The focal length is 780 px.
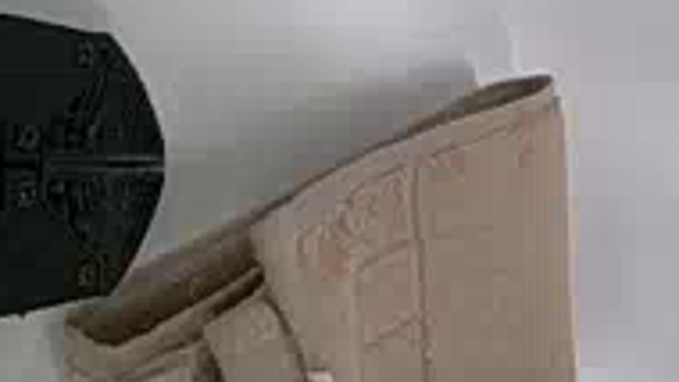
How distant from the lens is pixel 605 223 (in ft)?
1.374

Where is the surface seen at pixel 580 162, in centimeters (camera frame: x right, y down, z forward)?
(12.5, -1.5, 38.8)

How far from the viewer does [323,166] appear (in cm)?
27.1

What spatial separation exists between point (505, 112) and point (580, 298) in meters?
0.181

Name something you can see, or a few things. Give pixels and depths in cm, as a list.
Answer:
- towel [434,312]: 26.7 cm

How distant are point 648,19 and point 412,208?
0.785 ft

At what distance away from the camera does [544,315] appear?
0.316 m

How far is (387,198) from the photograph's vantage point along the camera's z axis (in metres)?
0.242

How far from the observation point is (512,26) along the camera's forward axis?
32.8 cm

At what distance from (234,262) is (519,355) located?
13.0cm

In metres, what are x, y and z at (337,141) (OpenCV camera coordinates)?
(0.000, -0.018, 0.274)

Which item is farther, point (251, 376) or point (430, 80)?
point (430, 80)

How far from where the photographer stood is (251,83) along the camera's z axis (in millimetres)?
244

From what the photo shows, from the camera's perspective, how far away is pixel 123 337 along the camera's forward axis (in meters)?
0.225

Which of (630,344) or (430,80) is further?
(630,344)

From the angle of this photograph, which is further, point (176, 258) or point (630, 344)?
point (630, 344)

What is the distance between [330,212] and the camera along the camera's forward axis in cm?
22.7

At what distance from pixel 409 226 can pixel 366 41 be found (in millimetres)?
70
